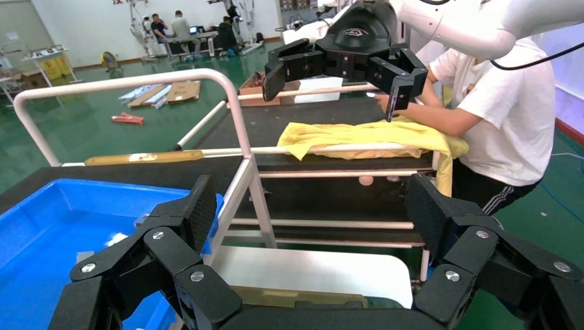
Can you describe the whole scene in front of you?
I see a large indoor room with a green floor, where a metal-framed cart with dark shelves stands close by, with a yellow cloth draped over its rail and a blue bin to the left. A person in a white top is beside the cart, and another robot arm with a black gripper reaches in from above. In the background, a few people are gathered near a desk by a white wall.

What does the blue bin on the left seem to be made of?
It seems to be made of plastic.

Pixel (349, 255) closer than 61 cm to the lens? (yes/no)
no

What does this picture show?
It shows a robot workspace with a black gripper in the foreground, a cart with a yellow cloth on it, a blue bin, and a person in a white top standing nearby.

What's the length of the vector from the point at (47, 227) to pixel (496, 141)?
The distance is about 144.4 cm.

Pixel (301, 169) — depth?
Approximately 119.4 cm.

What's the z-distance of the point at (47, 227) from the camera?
Approximately 56.8 cm.

